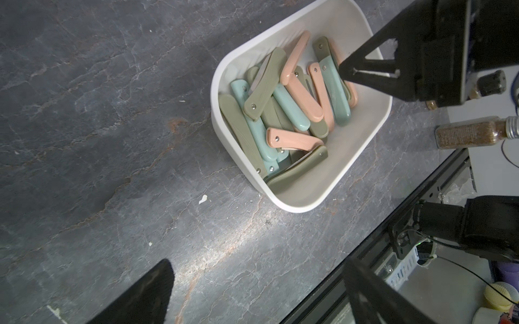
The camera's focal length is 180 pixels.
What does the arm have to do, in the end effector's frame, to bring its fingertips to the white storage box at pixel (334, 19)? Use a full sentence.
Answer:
It's 10.6 centimetres to the right, 14.2 centimetres up and 24.4 centimetres forward in the gripper's frame.
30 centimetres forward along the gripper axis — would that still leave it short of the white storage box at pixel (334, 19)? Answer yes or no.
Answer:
no
